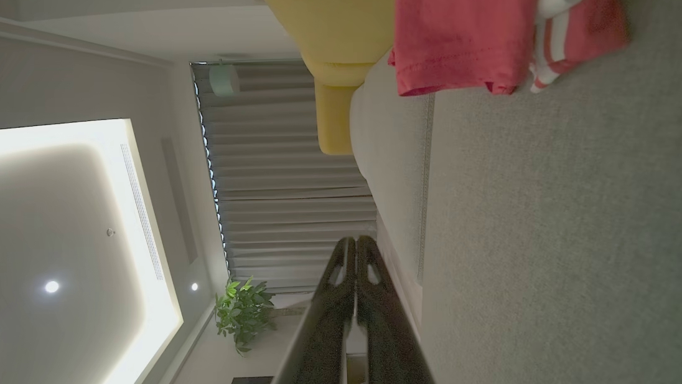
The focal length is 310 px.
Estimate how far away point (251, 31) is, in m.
1.997
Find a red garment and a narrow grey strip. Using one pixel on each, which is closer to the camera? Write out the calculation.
Red garment: at (465, 12), depth ≈ 17.0 cm
Narrow grey strip: at (124, 146), depth ≈ 268.7 cm
Depths: 17.0 < 268.7
Answer: red garment
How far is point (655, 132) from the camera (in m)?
0.103
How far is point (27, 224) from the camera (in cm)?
188.9
